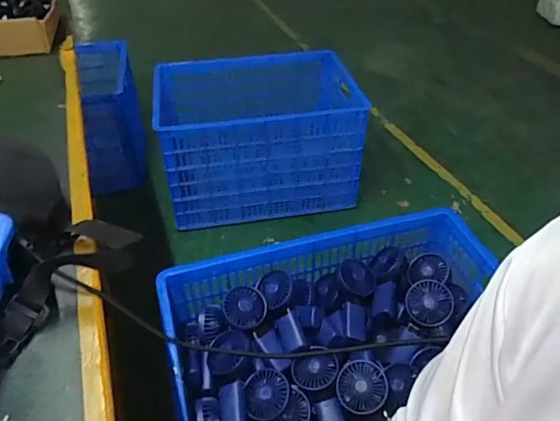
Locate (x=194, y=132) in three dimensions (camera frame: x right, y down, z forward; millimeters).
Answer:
(-247, -226, 1341)

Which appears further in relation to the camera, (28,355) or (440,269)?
(440,269)

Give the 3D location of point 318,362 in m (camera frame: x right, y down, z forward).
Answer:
(0.071, 0.282, 0.865)

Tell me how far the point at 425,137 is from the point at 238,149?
0.904 m

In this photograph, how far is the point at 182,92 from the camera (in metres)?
1.540

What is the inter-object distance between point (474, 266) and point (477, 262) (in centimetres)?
1.4

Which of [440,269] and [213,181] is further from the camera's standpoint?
[213,181]

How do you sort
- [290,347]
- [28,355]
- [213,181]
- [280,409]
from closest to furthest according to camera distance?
[28,355] → [280,409] → [290,347] → [213,181]

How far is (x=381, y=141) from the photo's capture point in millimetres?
1913

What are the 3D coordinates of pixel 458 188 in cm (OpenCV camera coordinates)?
(66.2, -8.0, 172.1)

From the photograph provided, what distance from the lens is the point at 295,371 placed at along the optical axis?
2.805 ft

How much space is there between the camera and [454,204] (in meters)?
1.646

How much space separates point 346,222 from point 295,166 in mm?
297

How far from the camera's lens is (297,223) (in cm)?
162.5

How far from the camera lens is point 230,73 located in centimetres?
161.8

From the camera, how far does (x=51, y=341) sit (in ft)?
1.411

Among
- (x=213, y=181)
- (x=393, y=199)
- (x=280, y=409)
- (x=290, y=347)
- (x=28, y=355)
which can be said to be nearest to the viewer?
(x=28, y=355)

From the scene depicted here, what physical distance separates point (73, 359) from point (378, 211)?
4.414ft

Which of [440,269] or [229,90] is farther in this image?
[229,90]

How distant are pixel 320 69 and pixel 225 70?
329 mm

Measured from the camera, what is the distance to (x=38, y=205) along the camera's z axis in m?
0.519

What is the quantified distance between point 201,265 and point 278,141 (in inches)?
23.84

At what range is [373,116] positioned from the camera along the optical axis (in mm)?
2088
